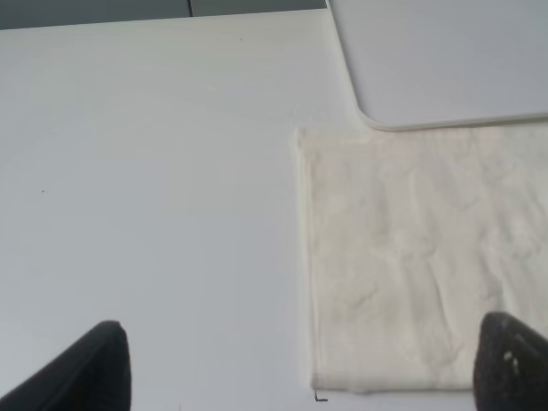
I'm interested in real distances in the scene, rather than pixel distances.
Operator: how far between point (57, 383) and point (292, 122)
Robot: 0.465 m
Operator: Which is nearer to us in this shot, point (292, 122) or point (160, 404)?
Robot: point (160, 404)
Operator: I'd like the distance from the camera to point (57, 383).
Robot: 0.083 m
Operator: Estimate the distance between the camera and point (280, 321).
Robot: 0.399 m
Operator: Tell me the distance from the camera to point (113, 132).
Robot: 0.522 m
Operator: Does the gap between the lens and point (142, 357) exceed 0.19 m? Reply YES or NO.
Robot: YES
